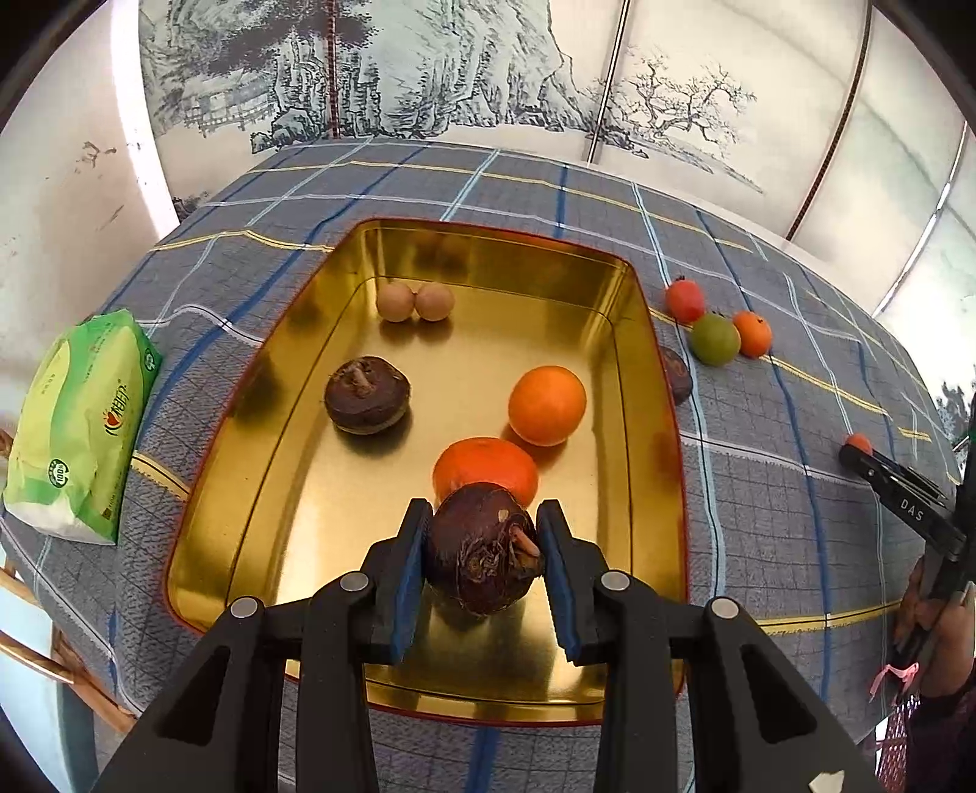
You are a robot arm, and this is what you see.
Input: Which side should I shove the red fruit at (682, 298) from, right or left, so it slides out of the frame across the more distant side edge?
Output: Right
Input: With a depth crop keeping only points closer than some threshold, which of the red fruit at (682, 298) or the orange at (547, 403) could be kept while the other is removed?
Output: The orange
